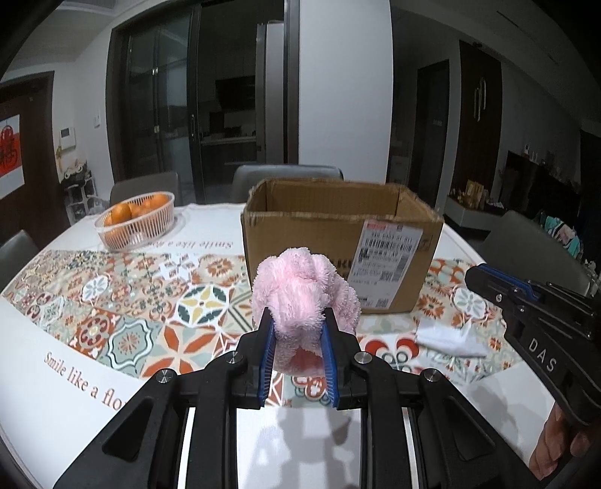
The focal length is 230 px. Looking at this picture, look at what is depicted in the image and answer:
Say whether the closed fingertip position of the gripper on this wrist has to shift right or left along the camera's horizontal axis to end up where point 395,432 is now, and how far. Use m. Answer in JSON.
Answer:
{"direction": "right", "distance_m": 0.025}

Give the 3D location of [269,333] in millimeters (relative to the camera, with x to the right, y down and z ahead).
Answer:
(-12, 32, 93)

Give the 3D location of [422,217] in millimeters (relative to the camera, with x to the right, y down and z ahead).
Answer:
(171, -53, 282)

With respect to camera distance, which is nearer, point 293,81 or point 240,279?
point 240,279

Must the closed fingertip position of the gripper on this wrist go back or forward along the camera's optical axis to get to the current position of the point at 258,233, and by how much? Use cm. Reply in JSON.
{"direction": "forward", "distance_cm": 11.5}

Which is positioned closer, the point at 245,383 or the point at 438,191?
the point at 245,383

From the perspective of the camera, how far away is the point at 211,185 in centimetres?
320.0

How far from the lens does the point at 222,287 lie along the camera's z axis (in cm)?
36.7

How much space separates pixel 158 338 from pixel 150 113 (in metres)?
1.84

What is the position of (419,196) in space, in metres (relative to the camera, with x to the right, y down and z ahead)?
(1.796, -0.871, 3.006)

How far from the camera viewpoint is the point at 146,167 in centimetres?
152.7

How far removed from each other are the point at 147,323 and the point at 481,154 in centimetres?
304.6

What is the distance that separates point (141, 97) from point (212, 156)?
6.450 ft

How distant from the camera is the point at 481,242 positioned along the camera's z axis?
1960 mm

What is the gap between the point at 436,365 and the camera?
233mm

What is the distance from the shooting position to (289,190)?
14.30 inches

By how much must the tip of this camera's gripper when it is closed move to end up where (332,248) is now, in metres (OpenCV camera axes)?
(0.039, -0.043, 0.122)

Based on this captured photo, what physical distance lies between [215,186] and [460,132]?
10.842 ft

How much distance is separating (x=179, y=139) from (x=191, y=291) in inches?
62.28

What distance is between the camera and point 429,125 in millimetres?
2448

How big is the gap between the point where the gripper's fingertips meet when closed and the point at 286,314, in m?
0.03

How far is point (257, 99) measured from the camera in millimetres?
1388

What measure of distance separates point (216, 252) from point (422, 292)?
405mm

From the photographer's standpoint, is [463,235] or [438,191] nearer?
[463,235]

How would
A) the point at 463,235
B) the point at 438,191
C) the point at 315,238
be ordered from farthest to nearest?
the point at 438,191
the point at 463,235
the point at 315,238

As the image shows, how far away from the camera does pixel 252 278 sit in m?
0.28

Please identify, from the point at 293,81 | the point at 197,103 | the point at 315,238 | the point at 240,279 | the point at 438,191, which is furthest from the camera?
the point at 438,191
